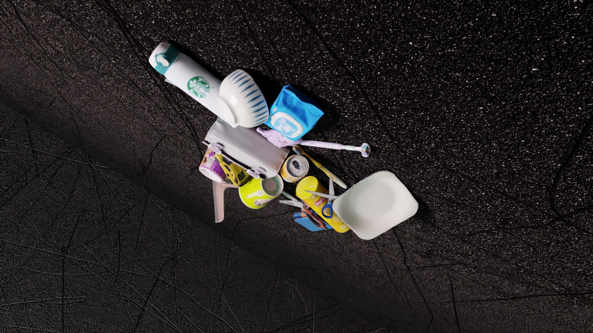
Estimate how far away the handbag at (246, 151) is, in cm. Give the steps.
Edges: (210, 127), (280, 167)
Real span across the view ≈ 20.8 cm
Span in the image = √((280 − 210)² + (167 − 127)²) = 81 px
Focal length ≈ 430 px
Depth = focal length × real span ÷ span in the image = 430 × 20.8 ÷ 81 = 110.4 cm
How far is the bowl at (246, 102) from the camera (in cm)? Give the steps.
Edges: (243, 70), (243, 127)
Real span across the view ≈ 11.3 cm
Span in the image = 127 − 70 = 57 px
Depth = focal length × real span ÷ span in the image = 430 × 11.3 ÷ 57 = 85.2 cm
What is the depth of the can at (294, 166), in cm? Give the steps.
Edges: (281, 168), (309, 168)
Real span across the view ≈ 6.9 cm
Span in the image = 309 − 281 = 28 px
Depth = focal length × real span ÷ span in the image = 430 × 6.9 ÷ 28 = 106.0 cm
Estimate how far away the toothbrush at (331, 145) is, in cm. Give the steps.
Edges: (301, 140), (370, 153)
Real span across the view ≈ 15.0 cm
Span in the image = √((370 − 301)² + (153 − 140)²) = 70 px
Depth = focal length × real span ÷ span in the image = 430 × 15.0 ÷ 70 = 92.1 cm
